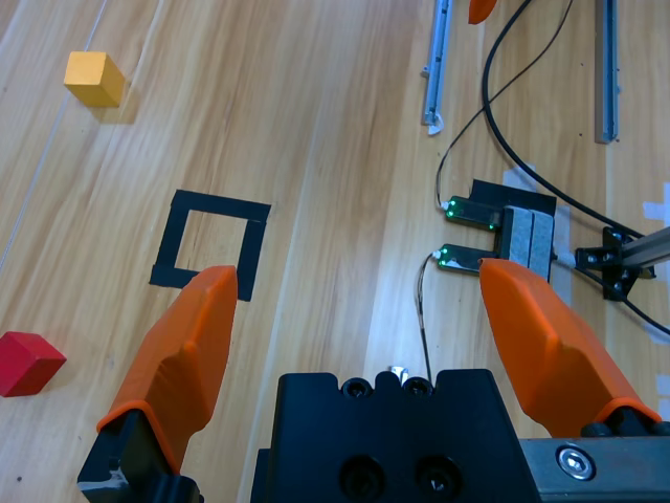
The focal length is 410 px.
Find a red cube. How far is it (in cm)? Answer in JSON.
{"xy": [28, 361], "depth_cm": 34.8}
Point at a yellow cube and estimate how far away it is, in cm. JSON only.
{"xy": [94, 79], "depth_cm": 42.1}
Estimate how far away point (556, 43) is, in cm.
47.5
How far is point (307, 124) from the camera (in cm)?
45.0
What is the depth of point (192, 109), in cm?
45.6
